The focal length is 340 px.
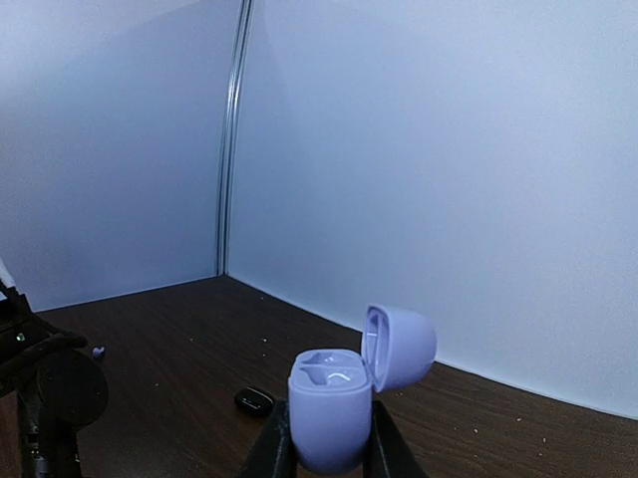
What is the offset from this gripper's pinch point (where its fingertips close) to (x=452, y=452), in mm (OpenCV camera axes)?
(167, 230, 268)

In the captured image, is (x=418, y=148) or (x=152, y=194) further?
(x=152, y=194)

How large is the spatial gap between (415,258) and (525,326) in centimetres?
25.4

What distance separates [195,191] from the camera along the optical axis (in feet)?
2.98

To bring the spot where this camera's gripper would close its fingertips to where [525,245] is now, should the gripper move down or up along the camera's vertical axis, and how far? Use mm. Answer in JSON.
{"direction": "up", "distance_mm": 39}

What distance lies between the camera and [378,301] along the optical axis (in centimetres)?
70.5

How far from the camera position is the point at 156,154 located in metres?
0.78

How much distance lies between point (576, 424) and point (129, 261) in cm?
102.1

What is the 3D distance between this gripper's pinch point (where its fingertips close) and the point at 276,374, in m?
0.47

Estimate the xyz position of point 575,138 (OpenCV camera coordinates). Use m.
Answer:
(0.426, -0.165, 0.445)

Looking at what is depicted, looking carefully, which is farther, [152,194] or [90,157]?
[152,194]

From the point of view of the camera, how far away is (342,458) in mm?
69

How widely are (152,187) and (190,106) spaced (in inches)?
9.71

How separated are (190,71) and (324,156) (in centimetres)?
45.3

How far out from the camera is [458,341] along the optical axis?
0.60 meters

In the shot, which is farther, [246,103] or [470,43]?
[246,103]

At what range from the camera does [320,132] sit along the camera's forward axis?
76.0 centimetres

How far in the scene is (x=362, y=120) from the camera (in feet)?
2.27

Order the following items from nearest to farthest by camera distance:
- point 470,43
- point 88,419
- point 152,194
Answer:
point 88,419, point 470,43, point 152,194

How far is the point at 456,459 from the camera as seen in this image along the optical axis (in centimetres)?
34.6

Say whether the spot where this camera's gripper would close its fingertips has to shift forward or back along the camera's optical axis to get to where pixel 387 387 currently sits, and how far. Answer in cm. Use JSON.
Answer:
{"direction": "back", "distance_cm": 1.9}

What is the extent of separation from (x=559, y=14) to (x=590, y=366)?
2.100 feet

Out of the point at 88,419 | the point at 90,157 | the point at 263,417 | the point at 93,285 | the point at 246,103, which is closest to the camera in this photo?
the point at 88,419

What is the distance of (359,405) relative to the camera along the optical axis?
0.227ft

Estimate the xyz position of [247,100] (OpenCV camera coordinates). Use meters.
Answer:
(-0.218, -0.392, 0.900)

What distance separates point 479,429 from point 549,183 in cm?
41.2

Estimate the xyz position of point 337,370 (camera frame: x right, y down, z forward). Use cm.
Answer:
(0.3, 3.4, 8.1)
